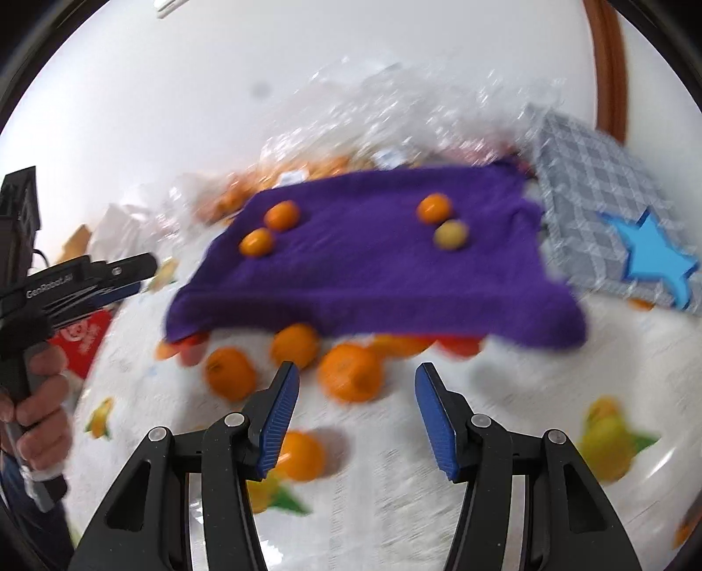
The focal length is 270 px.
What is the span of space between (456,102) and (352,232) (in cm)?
24.0

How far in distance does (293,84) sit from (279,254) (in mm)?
337

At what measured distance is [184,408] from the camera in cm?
19.3

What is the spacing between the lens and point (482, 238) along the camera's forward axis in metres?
0.239

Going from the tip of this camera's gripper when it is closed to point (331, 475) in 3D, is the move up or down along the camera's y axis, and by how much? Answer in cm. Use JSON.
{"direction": "down", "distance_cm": 7.3}

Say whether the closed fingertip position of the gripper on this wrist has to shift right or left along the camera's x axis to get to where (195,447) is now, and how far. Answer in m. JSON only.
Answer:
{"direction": "left", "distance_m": 0.051}

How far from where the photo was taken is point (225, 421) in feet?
0.237

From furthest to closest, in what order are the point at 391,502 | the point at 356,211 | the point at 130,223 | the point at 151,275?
the point at 130,223, the point at 356,211, the point at 151,275, the point at 391,502

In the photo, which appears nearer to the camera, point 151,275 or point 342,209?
point 151,275

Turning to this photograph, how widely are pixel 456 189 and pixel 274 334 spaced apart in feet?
0.846

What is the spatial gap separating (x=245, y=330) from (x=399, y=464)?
17.7cm

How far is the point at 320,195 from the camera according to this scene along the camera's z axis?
1.118ft

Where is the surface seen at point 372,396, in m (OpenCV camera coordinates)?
(0.010, 0.061, 0.162)

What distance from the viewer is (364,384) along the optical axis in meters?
0.156

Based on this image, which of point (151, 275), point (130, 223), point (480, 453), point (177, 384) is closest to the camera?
point (480, 453)

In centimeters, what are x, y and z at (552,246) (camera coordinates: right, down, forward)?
(19.1, -5.1, 21.0)

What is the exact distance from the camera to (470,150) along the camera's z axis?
30.6 centimetres

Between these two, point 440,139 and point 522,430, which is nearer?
point 522,430

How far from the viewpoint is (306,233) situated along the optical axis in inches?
12.25

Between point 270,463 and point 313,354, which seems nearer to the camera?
point 270,463

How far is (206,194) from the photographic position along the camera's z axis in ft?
1.266

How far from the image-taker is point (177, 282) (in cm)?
32.9

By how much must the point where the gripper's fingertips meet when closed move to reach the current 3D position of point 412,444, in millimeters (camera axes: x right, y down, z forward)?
(33, 52, 16)

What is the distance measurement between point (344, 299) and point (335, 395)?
0.214 feet

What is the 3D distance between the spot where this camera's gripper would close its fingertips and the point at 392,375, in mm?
59

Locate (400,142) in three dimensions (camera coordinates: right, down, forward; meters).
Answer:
(0.062, -0.220, 0.331)

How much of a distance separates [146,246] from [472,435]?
484mm
